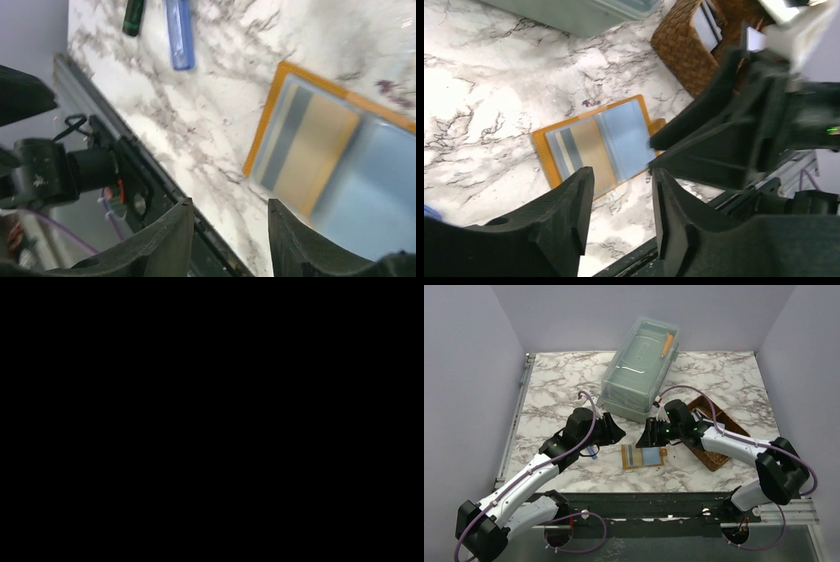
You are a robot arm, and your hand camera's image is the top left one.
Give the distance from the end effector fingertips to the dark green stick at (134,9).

approx. 29.1 cm

